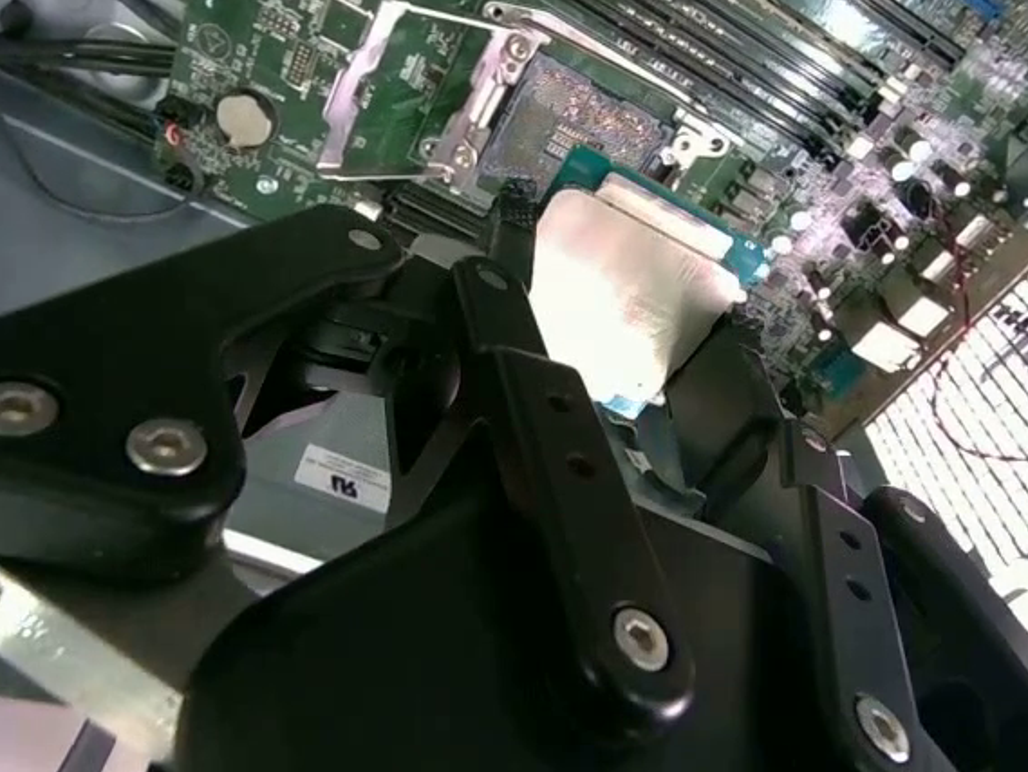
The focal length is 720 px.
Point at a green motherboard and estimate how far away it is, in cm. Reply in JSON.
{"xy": [851, 60], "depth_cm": 24.8}
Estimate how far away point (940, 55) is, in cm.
24.9
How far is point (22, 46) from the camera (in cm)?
26.0
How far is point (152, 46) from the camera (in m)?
0.269
